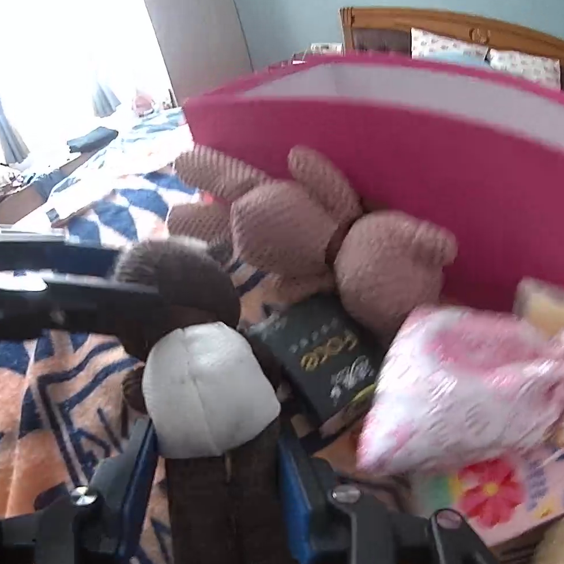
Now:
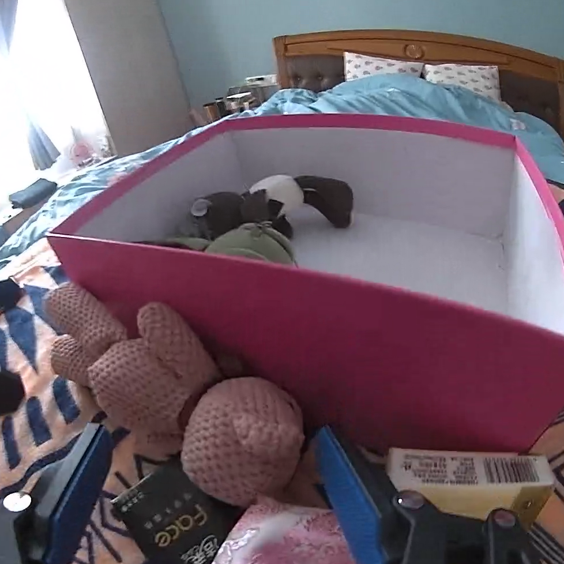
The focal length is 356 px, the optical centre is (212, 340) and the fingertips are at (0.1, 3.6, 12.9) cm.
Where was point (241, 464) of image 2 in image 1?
[405, 269]
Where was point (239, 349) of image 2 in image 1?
[380, 195]
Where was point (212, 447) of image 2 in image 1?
[380, 250]
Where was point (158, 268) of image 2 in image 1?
[303, 120]
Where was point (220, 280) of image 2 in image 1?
[367, 124]
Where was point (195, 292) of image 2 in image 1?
[341, 138]
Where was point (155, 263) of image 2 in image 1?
[301, 115]
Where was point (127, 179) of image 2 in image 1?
[246, 81]
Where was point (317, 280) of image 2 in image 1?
[452, 124]
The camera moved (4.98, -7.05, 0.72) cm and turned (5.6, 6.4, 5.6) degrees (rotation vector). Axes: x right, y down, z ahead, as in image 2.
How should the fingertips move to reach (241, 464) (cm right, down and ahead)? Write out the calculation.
Same point in image 1: (405, 269)
Lens distortion: too large to triangulate
Depth by eye ~ 12.8 cm
Right of the camera ~ 1.1 cm
Down from the camera ~ 4.7 cm
Offset = (right, down, depth) - fingertips = (1.1, 4.7, 12.8) - (0.1, 3.6, 12.9) = (1.0, 1.1, -0.1) cm
Between the fingers? yes
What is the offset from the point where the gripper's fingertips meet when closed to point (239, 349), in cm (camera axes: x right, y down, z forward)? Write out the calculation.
Same point in image 1: (380, 195)
Lens distortion: too large to triangulate
Depth by eye ~ 16.6 cm
Right of the camera = (x - centre x) * depth / focal length = (239 - 212) * 16.6 / 356 = 1.3 cm
Down from the camera = (y - centre y) * depth / focal length = (349 - 340) * 16.6 / 356 = 0.4 cm
Offset = (right, down, depth) - fingertips = (1.3, 0.4, 16.6) - (0.1, 3.6, 12.9) = (1.2, -3.2, 3.7) cm
Between the fingers? no
